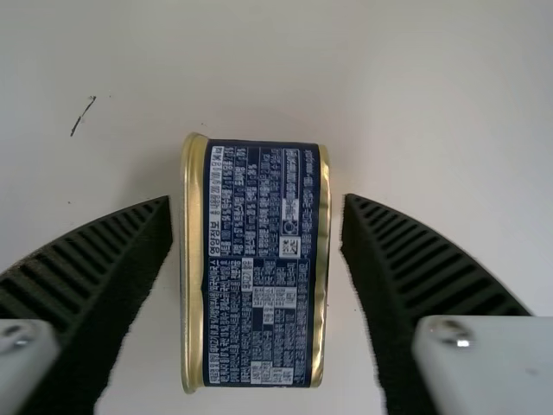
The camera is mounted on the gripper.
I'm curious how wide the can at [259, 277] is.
About 5.2 cm
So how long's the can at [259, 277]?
About 9.1 cm
